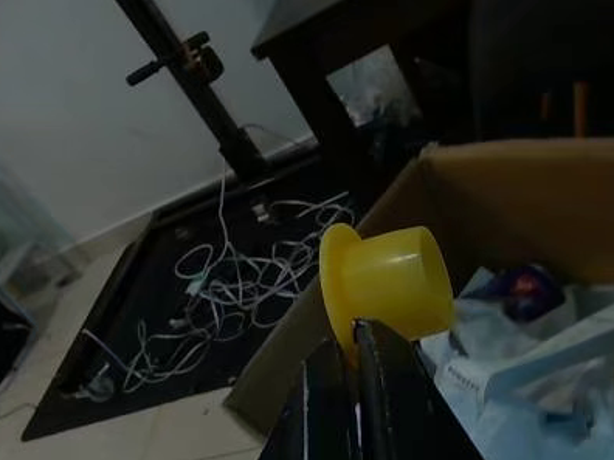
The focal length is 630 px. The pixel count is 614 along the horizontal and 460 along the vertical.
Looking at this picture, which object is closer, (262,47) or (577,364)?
(577,364)

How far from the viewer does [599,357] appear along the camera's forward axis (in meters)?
0.339

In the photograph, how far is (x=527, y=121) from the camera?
23.79 inches

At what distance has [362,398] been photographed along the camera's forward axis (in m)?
0.087

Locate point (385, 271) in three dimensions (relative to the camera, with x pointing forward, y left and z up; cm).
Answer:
(12.1, -1.5, -0.8)

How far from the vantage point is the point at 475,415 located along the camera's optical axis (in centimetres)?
32.2

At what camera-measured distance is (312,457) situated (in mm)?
73

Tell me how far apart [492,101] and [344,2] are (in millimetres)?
199

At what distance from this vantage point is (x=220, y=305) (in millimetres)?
1683

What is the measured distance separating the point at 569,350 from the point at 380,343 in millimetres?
276

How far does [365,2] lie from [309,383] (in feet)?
2.171

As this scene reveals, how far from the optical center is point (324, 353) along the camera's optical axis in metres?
0.100

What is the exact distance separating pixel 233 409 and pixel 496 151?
0.291m

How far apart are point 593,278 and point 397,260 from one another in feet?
1.508

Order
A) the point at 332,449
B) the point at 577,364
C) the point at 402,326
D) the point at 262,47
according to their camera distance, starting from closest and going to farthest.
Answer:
the point at 332,449, the point at 402,326, the point at 577,364, the point at 262,47

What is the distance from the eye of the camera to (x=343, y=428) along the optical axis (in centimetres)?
7.8

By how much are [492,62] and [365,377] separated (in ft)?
1.858

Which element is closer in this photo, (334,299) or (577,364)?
(334,299)

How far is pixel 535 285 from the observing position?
521 mm

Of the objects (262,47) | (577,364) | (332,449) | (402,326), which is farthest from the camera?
(262,47)

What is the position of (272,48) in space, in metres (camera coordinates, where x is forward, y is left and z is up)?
(0.728, 0.040, 0.204)

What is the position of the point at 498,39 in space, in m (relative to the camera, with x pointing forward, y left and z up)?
(0.593, -0.176, 0.174)

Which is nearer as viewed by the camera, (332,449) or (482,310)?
(332,449)
